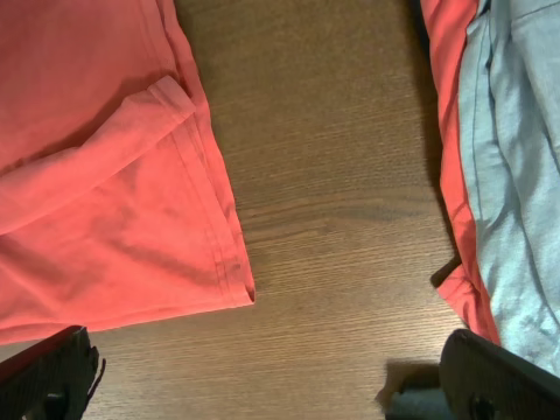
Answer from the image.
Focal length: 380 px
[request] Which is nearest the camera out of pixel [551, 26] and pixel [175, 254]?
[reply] Pretty sure it's pixel [551, 26].
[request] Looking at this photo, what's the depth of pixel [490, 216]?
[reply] It's about 0.238 m away.
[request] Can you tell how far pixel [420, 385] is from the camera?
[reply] Pixel [420, 385] sits about 0.282 m away.
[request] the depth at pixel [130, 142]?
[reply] About 0.263 m from the camera.
